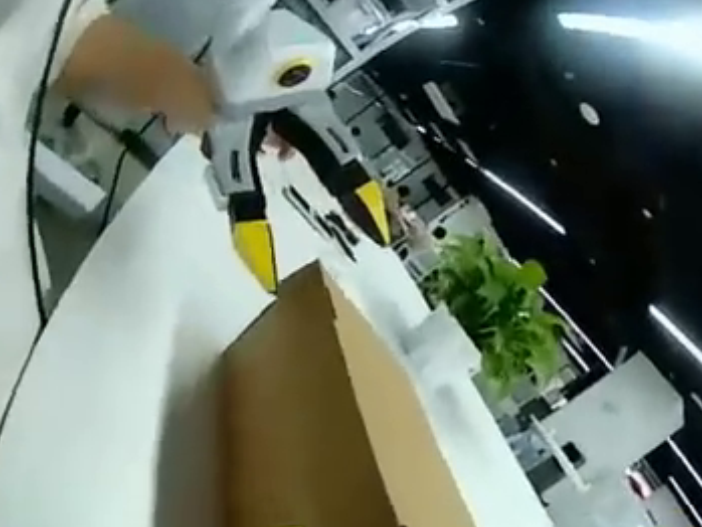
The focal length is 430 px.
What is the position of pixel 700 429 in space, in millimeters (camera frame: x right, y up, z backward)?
(4419, -1958, -3722)

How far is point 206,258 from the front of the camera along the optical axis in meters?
0.42

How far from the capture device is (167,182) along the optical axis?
465mm

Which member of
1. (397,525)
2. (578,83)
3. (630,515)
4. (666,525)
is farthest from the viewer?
(666,525)

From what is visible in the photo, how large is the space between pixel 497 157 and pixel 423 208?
3.772 feet

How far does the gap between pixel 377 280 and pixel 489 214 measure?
4.38 meters

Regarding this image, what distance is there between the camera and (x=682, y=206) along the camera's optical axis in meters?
2.37

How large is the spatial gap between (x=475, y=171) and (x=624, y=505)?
4762mm

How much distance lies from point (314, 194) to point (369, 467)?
1.11 metres

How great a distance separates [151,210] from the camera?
39.1 cm

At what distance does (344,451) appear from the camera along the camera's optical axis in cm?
18.2

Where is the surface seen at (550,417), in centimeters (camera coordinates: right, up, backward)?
(248.7, -190.5, -464.8)

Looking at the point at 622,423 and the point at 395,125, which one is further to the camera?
the point at 395,125

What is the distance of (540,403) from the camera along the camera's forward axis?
483.7 centimetres

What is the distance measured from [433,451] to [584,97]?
341.2cm

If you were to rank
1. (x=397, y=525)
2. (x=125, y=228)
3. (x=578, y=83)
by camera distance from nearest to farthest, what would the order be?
(x=397, y=525) → (x=125, y=228) → (x=578, y=83)

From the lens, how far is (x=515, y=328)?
771 mm

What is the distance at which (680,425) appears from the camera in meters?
3.84

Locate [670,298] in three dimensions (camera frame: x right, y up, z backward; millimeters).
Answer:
(2964, -203, -3155)

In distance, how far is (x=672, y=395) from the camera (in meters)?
4.02

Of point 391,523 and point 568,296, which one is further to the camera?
point 568,296

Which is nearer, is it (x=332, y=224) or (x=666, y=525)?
(x=332, y=224)

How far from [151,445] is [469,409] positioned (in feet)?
3.10
